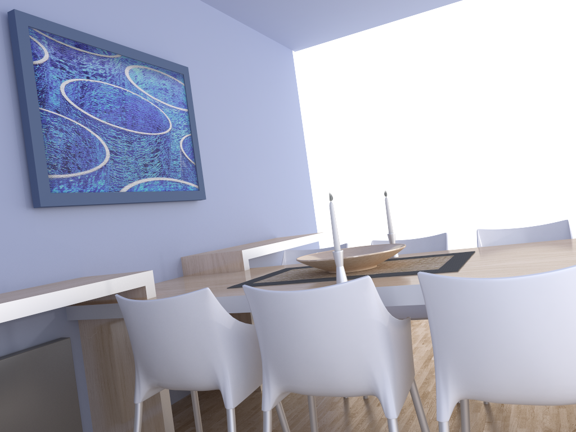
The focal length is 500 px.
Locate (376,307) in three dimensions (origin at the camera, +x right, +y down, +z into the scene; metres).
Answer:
(0.26, 0.27, 1.47)

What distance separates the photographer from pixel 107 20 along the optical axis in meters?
2.86

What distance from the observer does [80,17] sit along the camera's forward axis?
8.80ft

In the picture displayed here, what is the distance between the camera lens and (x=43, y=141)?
90.4 inches

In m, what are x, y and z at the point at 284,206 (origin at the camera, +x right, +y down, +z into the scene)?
(-0.03, -0.08, 4.52)

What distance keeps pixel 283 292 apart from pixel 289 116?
356 cm

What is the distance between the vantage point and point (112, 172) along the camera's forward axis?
2.65 metres

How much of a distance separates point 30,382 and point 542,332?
6.41 ft

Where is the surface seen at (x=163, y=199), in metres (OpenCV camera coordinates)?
(-0.74, -0.10, 2.98)

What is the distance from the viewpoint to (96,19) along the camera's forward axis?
9.13ft

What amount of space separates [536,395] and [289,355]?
688 millimetres

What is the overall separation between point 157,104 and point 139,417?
6.09 ft

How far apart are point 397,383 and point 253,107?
10.4 feet

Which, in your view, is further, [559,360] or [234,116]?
[234,116]

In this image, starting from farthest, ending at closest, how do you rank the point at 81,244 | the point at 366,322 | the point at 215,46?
1. the point at 215,46
2. the point at 81,244
3. the point at 366,322

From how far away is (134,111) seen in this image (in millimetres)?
2857

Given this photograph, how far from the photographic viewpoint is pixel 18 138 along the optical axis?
7.44 feet

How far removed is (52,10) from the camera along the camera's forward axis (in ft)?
8.28

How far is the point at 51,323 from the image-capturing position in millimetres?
2299

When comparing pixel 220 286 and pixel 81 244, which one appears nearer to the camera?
pixel 220 286

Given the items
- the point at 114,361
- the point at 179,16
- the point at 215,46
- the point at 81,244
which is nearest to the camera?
the point at 114,361

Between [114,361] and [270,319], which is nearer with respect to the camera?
[270,319]

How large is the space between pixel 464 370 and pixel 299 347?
1.56 ft
